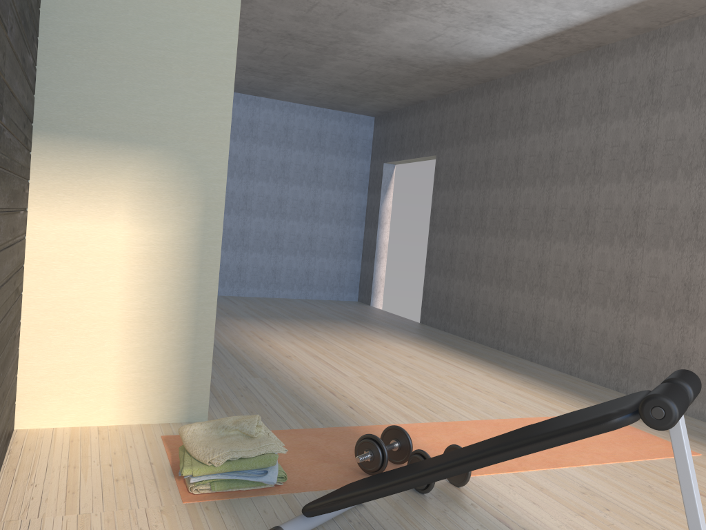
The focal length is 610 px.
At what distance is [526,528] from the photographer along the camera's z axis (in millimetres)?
2288

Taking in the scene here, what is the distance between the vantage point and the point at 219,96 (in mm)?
3045

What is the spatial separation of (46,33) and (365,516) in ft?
8.06

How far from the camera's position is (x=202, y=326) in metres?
3.11

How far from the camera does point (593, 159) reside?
16.7ft

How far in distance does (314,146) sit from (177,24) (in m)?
5.87

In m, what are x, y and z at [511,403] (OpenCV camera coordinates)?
(1.06, 0.92, 4.09)

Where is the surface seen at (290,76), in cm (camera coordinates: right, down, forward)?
(-72, -218, 708)

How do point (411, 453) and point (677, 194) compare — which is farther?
point (677, 194)

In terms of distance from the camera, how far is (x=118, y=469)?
97.4 inches

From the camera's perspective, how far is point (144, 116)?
115 inches

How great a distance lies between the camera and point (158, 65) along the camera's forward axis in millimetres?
2917

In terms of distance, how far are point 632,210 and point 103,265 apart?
382cm

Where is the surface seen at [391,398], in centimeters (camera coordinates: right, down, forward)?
(25, 86, 393)

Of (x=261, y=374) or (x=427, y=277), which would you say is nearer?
(x=261, y=374)

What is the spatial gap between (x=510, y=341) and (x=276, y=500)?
4.04 meters

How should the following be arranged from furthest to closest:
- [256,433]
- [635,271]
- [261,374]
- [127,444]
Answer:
[635,271]
[261,374]
[127,444]
[256,433]

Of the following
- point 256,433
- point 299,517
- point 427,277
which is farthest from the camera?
point 427,277

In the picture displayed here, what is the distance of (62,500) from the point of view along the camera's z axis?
7.13ft

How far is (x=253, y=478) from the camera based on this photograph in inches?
92.4

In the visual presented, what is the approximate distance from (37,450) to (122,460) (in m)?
0.37

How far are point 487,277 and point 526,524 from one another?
4.17m
